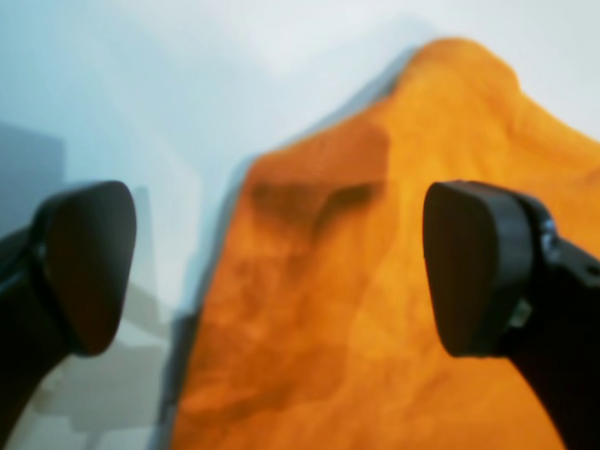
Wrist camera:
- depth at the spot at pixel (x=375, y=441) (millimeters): 178
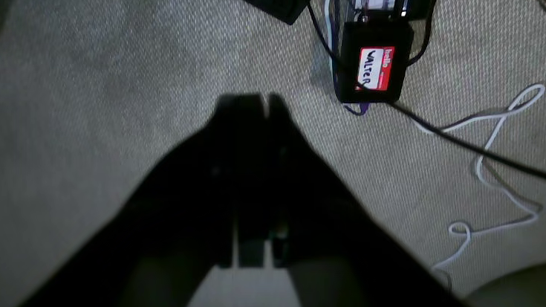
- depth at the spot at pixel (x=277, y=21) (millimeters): 649
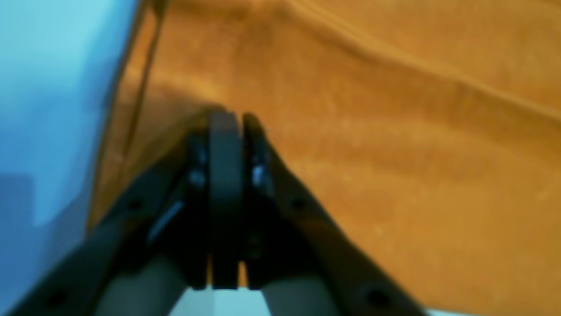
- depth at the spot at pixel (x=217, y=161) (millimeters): 97
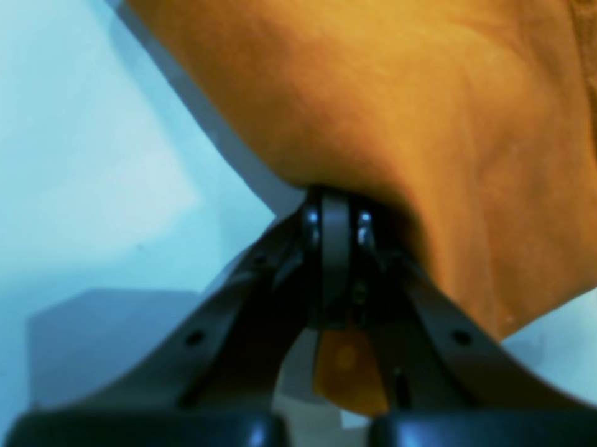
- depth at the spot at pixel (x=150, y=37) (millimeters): 108
